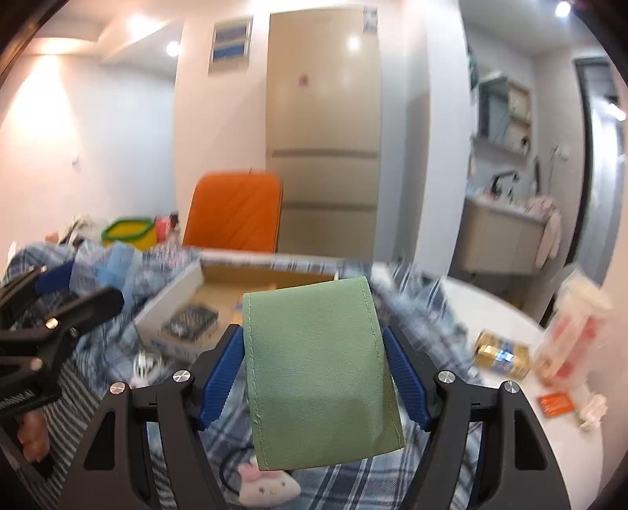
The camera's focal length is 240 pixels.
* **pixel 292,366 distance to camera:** 0.11 m
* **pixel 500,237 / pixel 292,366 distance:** 1.51 m
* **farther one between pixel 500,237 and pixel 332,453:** pixel 500,237
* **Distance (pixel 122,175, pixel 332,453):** 3.34 m
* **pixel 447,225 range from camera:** 1.14 m
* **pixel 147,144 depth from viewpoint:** 2.32 m
